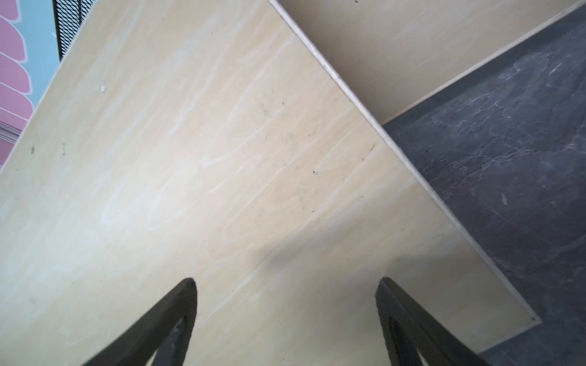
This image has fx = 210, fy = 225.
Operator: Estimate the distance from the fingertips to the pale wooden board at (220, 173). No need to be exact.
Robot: 8 cm.
